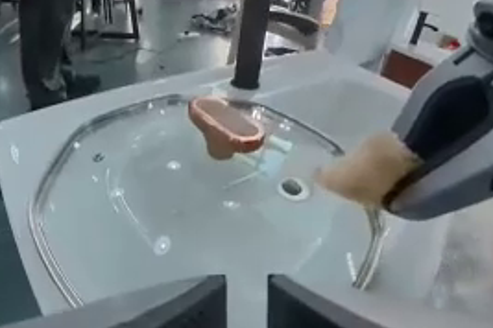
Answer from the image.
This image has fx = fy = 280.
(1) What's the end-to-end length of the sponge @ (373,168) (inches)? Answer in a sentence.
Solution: I make the sponge @ (373,168) about 1.8 inches.
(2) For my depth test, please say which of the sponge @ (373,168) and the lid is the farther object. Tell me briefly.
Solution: Probably the lid.
